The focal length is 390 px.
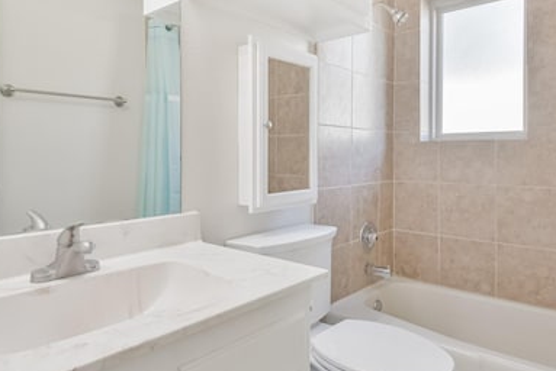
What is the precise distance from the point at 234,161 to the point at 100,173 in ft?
1.47

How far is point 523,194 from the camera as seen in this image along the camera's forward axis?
183 cm

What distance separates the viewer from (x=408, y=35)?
7.01ft

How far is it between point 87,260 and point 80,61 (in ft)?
1.70

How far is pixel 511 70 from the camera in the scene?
191cm

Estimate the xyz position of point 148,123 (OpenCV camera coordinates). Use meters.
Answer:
(-0.38, -0.19, 1.20)

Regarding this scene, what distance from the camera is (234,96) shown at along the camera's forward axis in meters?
1.40

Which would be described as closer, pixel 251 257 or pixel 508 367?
pixel 251 257

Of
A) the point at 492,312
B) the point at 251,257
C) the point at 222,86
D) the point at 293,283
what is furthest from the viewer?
the point at 492,312

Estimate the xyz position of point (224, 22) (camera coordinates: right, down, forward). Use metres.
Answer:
(-0.18, -0.57, 1.34)

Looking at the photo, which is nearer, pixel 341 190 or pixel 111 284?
pixel 111 284

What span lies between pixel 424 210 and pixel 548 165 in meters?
0.64

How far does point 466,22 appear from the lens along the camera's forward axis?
205 centimetres

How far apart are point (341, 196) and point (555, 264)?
40.5 inches

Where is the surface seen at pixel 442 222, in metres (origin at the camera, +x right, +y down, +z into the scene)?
(0.89, 0.19, 2.09)

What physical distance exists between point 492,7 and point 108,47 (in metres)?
1.89

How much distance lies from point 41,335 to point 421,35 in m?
2.12

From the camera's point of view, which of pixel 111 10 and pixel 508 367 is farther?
pixel 508 367

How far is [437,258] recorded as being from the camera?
2113 millimetres

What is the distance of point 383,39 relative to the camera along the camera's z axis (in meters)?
2.13

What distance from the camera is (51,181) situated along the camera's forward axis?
1033mm

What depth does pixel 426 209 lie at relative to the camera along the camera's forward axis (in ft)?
7.06

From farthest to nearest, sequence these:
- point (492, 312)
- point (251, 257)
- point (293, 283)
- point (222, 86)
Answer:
point (492, 312) → point (222, 86) → point (251, 257) → point (293, 283)
